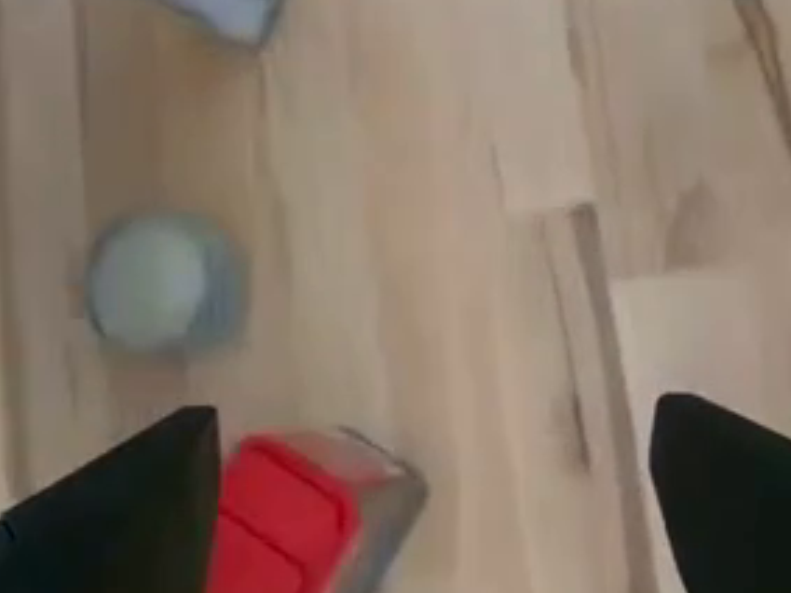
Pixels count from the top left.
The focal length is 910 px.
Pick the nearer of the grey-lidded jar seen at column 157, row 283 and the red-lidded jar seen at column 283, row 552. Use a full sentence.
Of the two, the grey-lidded jar seen at column 157, row 283 and the red-lidded jar seen at column 283, row 552, the one nearest the camera is the red-lidded jar.
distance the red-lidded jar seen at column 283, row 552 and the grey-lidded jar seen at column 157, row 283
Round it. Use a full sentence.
As the crow flies, the red-lidded jar seen at column 283, row 552 to the grey-lidded jar seen at column 157, row 283 is 5 inches.
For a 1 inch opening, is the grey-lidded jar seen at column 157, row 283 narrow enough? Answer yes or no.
No.
